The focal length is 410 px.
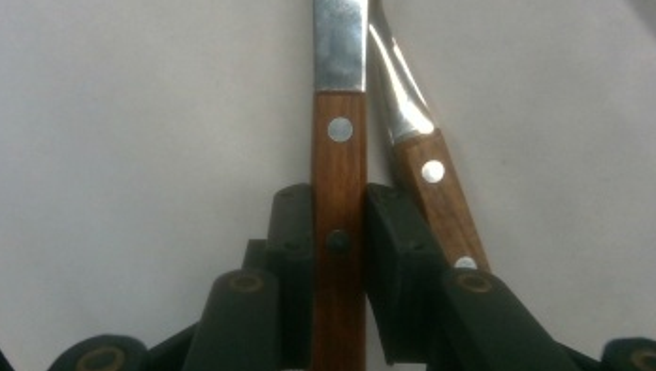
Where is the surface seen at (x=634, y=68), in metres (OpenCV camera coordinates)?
(0.091, -0.035, 0.127)

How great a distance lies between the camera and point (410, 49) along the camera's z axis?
12.5cm

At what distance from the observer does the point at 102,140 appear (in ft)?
0.392

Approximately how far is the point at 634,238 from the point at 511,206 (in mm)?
37

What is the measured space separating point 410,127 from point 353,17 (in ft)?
0.092

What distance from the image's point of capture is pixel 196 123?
121mm

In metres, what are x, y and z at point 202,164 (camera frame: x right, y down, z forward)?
(-0.038, -0.006, 0.121)

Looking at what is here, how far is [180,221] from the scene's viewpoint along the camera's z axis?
12.0 centimetres

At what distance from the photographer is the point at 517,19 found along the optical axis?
0.126m

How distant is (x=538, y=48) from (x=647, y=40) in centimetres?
3.2

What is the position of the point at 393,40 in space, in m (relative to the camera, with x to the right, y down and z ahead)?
(0.018, -0.041, 0.117)

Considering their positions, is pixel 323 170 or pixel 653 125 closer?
pixel 323 170

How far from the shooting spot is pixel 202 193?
0.121 meters

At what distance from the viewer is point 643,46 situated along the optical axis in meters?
0.128

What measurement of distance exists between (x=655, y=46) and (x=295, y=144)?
0.363ft

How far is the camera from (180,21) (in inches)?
4.79

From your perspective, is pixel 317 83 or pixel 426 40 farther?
pixel 426 40

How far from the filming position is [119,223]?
119 mm

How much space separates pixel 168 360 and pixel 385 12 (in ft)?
0.360

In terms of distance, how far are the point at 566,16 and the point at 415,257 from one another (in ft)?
0.334

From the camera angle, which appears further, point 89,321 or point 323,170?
point 89,321
